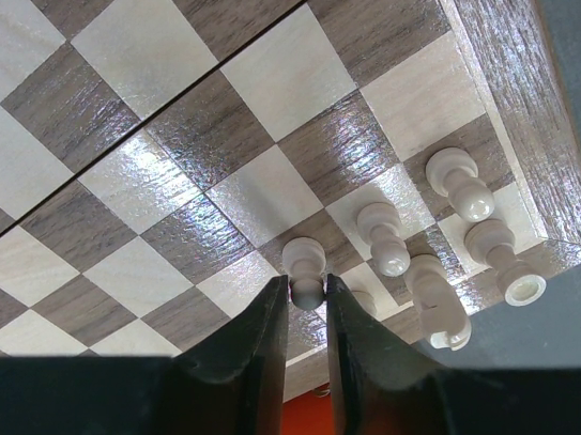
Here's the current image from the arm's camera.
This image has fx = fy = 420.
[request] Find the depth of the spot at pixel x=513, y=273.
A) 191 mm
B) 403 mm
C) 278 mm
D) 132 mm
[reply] D)
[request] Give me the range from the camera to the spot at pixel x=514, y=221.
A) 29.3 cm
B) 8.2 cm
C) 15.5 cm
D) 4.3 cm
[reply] C)
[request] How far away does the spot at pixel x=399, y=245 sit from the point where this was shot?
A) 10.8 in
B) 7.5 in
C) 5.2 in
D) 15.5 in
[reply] C)
